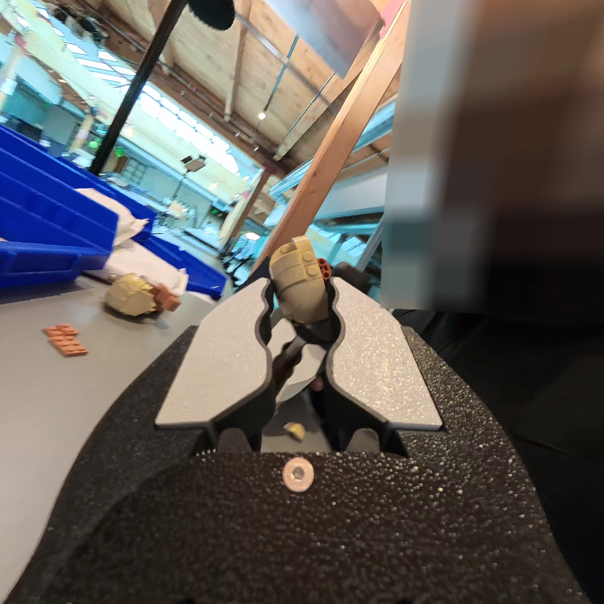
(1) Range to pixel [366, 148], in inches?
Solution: ~161.0 in
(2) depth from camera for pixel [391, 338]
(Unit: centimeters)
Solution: ~8.7 cm
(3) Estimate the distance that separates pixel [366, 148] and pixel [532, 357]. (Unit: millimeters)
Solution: ~4704 mm
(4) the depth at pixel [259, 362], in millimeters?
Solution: ~78 mm
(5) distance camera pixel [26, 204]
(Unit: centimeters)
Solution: ~31.4 cm
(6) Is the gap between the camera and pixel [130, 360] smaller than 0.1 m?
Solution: No
